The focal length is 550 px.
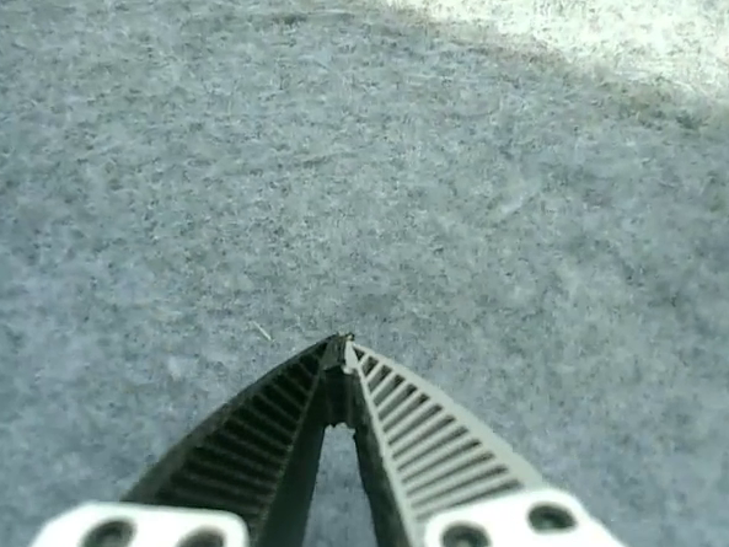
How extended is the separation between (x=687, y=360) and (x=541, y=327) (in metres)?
0.04

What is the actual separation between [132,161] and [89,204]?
1.7cm

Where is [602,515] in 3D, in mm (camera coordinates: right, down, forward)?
(63, 64, 146)

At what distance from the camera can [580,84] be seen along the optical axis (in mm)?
176

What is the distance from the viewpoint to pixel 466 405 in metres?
0.15

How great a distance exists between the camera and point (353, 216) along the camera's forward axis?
160 millimetres

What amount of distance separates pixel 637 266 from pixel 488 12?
94 millimetres

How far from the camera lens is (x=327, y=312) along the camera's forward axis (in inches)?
6.01

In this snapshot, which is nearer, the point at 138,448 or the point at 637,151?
the point at 138,448

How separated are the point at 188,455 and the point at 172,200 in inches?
3.41

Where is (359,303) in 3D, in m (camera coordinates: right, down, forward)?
(-0.001, 0.008, 0.154)

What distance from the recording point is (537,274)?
160 millimetres

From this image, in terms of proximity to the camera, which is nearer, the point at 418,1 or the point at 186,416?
the point at 186,416

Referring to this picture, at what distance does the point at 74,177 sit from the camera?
6.17 inches

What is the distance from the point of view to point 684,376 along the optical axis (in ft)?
0.51

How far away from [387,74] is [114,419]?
0.12 m

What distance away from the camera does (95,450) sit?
14.0cm

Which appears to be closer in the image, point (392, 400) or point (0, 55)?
point (392, 400)

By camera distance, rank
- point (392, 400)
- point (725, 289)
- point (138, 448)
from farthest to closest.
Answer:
point (725, 289), point (138, 448), point (392, 400)

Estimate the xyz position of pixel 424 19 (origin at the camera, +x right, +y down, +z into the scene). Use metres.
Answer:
(0.019, -0.082, 0.178)

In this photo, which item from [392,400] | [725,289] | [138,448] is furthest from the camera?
[725,289]

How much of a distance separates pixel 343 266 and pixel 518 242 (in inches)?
2.04

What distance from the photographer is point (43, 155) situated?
15.8cm
